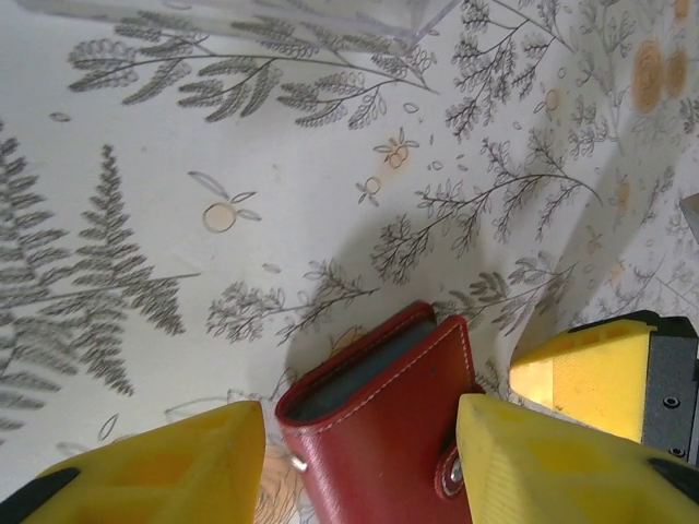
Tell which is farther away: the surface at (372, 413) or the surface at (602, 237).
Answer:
the surface at (602, 237)
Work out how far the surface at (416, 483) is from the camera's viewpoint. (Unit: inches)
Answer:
5.8in
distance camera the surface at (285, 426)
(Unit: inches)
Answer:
4.9in
